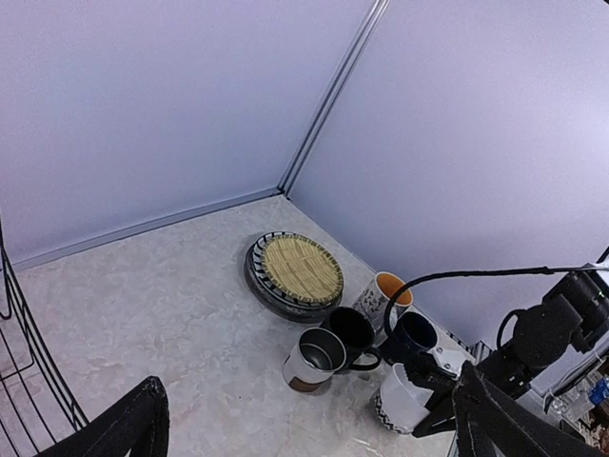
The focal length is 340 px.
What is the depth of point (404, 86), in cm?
76.8
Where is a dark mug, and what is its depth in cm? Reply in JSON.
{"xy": [411, 342], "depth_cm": 56.7}
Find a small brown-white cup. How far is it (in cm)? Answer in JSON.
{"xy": [318, 354], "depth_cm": 50.5}
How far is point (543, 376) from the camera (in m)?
0.723
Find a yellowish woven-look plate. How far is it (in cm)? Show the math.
Position in the image: (301, 268)
Endpoints: (267, 243), (338, 295)
Size in the image = √((338 − 267)² + (295 − 243)²) = 88 px
Physical size ≈ 17.6 cm
Depth = focal length × physical size / size in the image = 340 × 17.6 / 88 = 68.0 cm
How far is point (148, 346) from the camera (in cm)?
43.1
